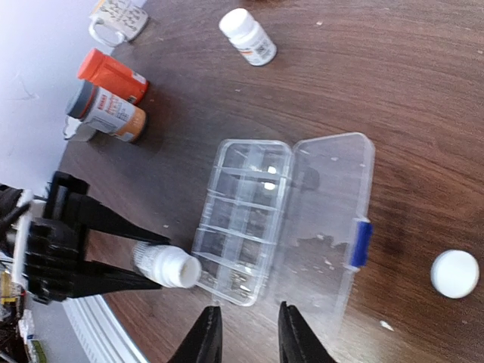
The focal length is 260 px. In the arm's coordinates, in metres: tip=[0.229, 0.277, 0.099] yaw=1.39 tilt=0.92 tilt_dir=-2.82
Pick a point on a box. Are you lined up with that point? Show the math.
Box: at (246, 215)
Where the gripper would land, going straight down: (318, 295)
Offset right in the image ~ -0.057 m
Offset up in the image ~ 0.065 m
Image right, in the arm's axes = (cos(yaw), sin(yaw)) = (cos(1.39), sin(1.39)) = (0.180, 0.984)
Image up, in the arm's axes = (-sin(yaw), cos(yaw)) = (-0.984, 0.180)
Move = offset right * image right + offset up * image up = -0.057 * (0.180, 0.984) + 0.065 * (-0.984, 0.180) = (-0.074, -0.044) m
New position = tip + move = (0.229, 0.277) + (-0.074, -0.044) = (0.155, 0.233) m
Length of the move = sqrt((-0.074)**2 + (-0.044)**2) = 0.086 m
Lined up (within 0.02 m)? 0.086 >= 0.02, so no
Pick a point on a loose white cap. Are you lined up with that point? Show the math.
Loose white cap: at (454, 273)
Where the gripper would land, going straight down: (318, 295)
Offset right in the image ~ 0.092 m
Offset up in the image ~ 0.004 m
Image right, in the arm's axes = (cos(yaw), sin(yaw)) = (cos(1.39), sin(1.39)) = (0.180, 0.984)
Image up, in the arm's axes = (-sin(yaw), cos(yaw)) = (-0.984, 0.180)
Move = offset right * image right + offset up * image up = 0.092 * (0.180, 0.984) + 0.004 * (-0.984, 0.180) = (0.013, 0.091) m
New position = tip + move = (0.229, 0.277) + (0.013, 0.091) = (0.242, 0.368) m
Length of the move = sqrt(0.013**2 + 0.091**2) = 0.092 m
Lined up (within 0.02 m)? 0.092 >= 0.02, so no
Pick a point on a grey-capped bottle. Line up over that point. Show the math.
Grey-capped bottle: at (106, 113)
Where the gripper would land, going straight down: (318, 295)
Offset right in the image ~ -0.219 m
Offset up in the image ~ 0.200 m
Image right, in the arm's axes = (cos(yaw), sin(yaw)) = (cos(1.39), sin(1.39)) = (0.180, 0.984)
Image up, in the arm's axes = (-sin(yaw), cos(yaw)) = (-0.984, 0.180)
Move = offset right * image right + offset up * image up = -0.219 * (0.180, 0.984) + 0.200 * (-0.984, 0.180) = (-0.236, -0.179) m
New position = tip + move = (0.229, 0.277) + (-0.236, -0.179) = (-0.007, 0.098) m
Length of the move = sqrt((-0.236)**2 + (-0.179)**2) = 0.296 m
Lined up to begin with (within 0.02 m)? 0.296 >= 0.02, so no
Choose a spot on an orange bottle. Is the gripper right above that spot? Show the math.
Orange bottle: at (113, 75)
Where the gripper would land, going straight down: (318, 295)
Offset right in the image ~ -0.235 m
Offset up in the image ~ 0.274 m
Image right, in the arm's axes = (cos(yaw), sin(yaw)) = (cos(1.39), sin(1.39)) = (0.180, 0.984)
Image up, in the arm's axes = (-sin(yaw), cos(yaw)) = (-0.984, 0.180)
Move = offset right * image right + offset up * image up = -0.235 * (0.180, 0.984) + 0.274 * (-0.984, 0.180) = (-0.312, -0.182) m
New position = tip + move = (0.229, 0.277) + (-0.312, -0.182) = (-0.083, 0.095) m
Length of the move = sqrt((-0.312)**2 + (-0.182)**2) = 0.361 m
Lined up (within 0.02 m)? 0.361 >= 0.02, so no
